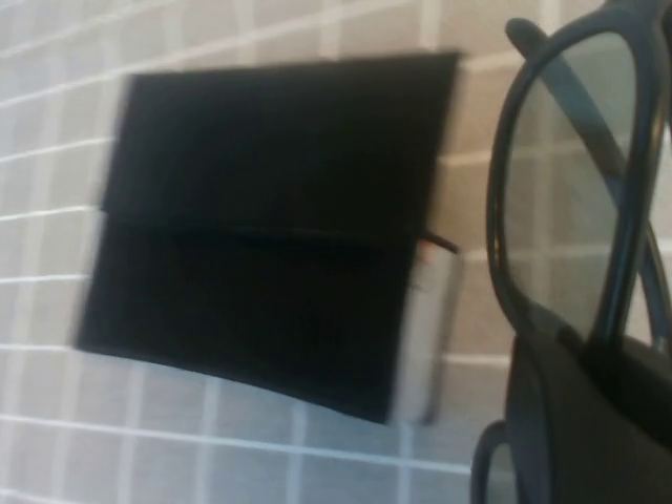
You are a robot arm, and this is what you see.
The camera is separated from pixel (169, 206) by 26.8 centimeters.
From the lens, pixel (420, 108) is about 21.4 centimeters away.
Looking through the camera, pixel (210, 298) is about 25.0 centimeters away.
